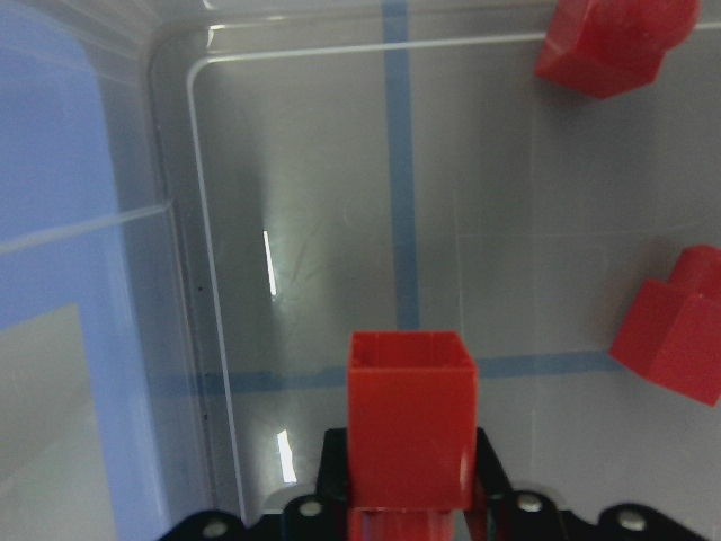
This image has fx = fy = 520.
what is distance of point (x=679, y=254) to the camera
Give it in cm. Just the number.
22

Point (x=588, y=410) vs point (x=136, y=320), which is nearer the lens?
point (x=136, y=320)

camera to point (x=128, y=354) distance pls
Give it in cm. Just the number.
19

What depth does the camera see point (x=597, y=165) at? Give it in cm. Just the number.
22

